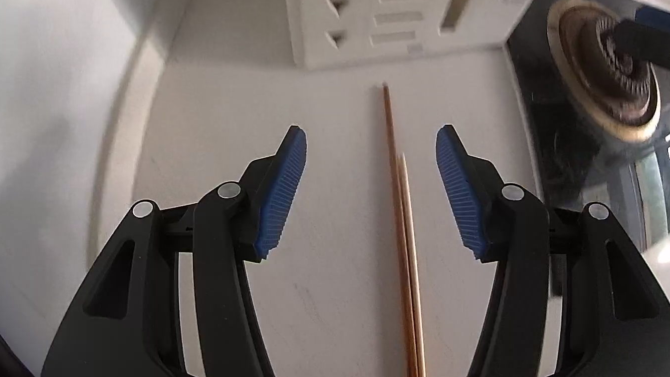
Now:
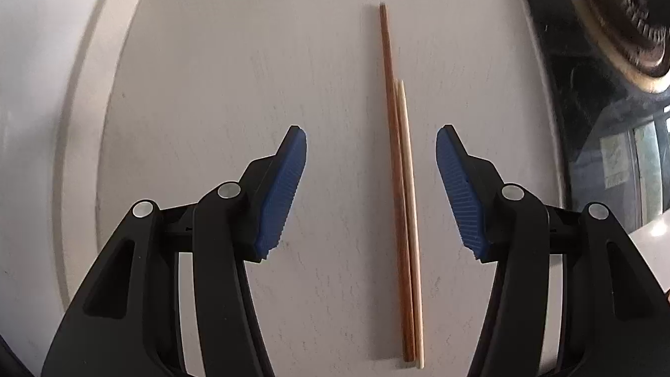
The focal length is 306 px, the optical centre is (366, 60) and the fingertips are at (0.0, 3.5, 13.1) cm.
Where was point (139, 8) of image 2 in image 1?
[162, 81]
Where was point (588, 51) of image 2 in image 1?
[572, 112]
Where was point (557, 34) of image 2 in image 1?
[542, 100]
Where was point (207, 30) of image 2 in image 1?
[229, 106]
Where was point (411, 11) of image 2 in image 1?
[411, 89]
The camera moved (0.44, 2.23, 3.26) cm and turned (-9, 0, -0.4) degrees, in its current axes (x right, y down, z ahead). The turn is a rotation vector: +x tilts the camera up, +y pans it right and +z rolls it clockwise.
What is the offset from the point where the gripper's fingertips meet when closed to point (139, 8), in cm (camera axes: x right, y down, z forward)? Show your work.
Match in image 1: (162, 81)
Lens distortion: too large to triangulate
Depth by eye ≈ 20.7 cm
Right of the camera ≈ -19.4 cm
Down from the camera ≈ -4.4 cm
Offset = (right, down, depth) − fingertips = (-19.4, -4.4, 20.7) − (0.0, 3.5, 13.1) = (-19.4, -7.9, 7.6) cm
Would closing now pinch that exact spot? no
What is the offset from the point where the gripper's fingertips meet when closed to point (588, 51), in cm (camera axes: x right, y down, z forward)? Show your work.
Match in image 1: (572, 112)
Lens distortion: too large to triangulate
Depth by eye ≈ 22.5 cm
Right of the camera ≈ 20.3 cm
Down from the camera ≈ -0.8 cm
Offset = (right, down, depth) − fingertips = (20.3, -0.8, 22.5) − (0.0, 3.5, 13.1) = (20.3, -4.3, 9.4) cm
Would closing now pinch that exact spot? no
